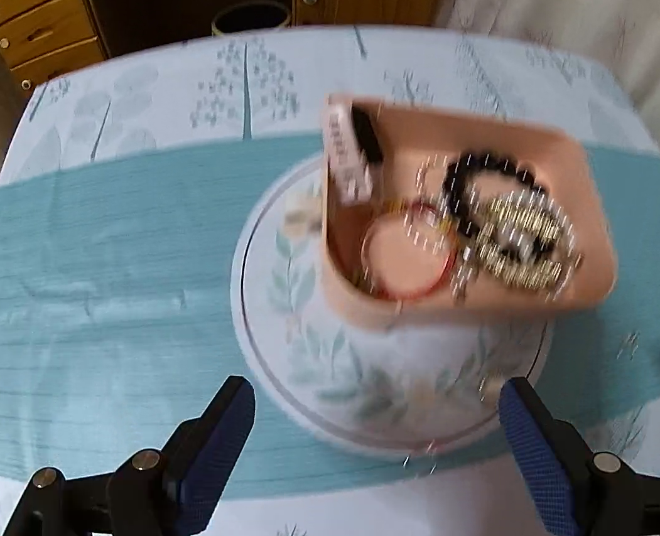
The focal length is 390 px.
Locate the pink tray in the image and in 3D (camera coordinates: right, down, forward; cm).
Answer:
(588,209), at (16.8, -4.1, 21.1)

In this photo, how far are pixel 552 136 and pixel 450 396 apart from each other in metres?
0.19

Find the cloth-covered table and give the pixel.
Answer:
[124,246]

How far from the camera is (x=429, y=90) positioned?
0.949 feet

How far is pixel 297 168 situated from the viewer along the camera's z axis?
0.25 metres

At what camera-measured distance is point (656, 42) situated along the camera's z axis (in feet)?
0.92

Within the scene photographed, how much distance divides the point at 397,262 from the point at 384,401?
0.269ft

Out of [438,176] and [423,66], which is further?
[423,66]

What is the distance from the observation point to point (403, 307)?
0.17 m

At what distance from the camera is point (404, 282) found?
22.4cm

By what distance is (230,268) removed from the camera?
0.23 meters

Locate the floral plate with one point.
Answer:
[287,297]

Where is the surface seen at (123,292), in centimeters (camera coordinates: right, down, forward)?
(-12.9, 1.4, 21.6)

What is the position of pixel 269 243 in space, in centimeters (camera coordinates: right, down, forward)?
(-3.6, -1.5, 23.1)

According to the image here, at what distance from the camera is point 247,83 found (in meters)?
0.28

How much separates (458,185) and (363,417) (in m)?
0.15

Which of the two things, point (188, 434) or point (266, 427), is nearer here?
point (188, 434)

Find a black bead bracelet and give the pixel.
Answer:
(491,164)

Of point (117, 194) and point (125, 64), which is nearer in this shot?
point (117, 194)

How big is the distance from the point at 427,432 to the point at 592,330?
5.41 inches

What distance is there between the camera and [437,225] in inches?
9.32

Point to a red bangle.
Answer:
(406,265)
